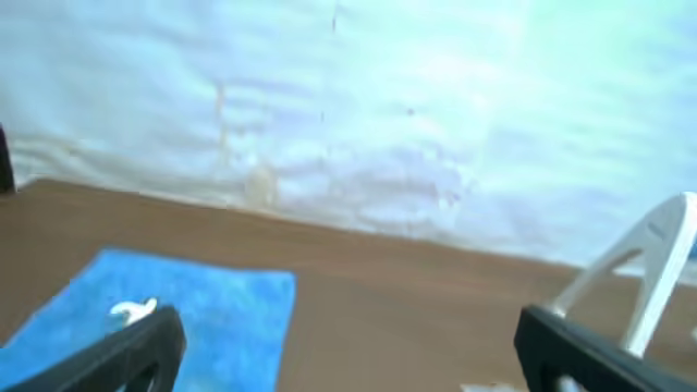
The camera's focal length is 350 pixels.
[request] What's the distance from my viewpoint to the spot at column 111, row 159? I need it in centimeters. Tell me briefly.
[reply] About 65.9 cm from the camera.
[request] What's the distance from my viewpoint to the spot at column 109, row 354? I need it in centimeters. Tell me briefly.
[reply] About 7.3 cm from the camera.
[request] What's the distance from my viewpoint to the cloth @ column 218, row 310? I need it in centimeters. Tell me briefly.
[reply] About 47.6 cm from the camera.
